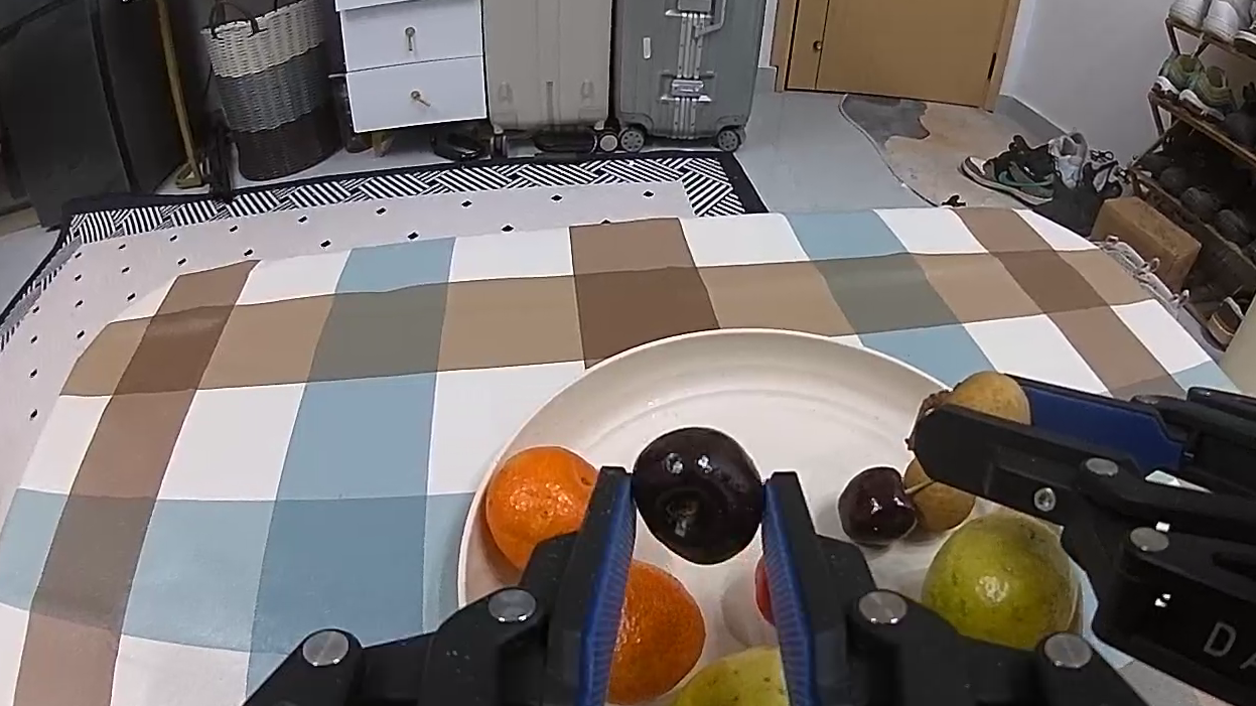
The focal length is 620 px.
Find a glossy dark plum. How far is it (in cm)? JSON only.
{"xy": [697, 508], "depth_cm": 12.6}
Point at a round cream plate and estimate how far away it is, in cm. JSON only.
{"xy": [614, 392], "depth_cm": 27.1}
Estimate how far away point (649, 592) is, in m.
0.18
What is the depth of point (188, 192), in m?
1.50
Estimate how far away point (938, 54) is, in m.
2.22
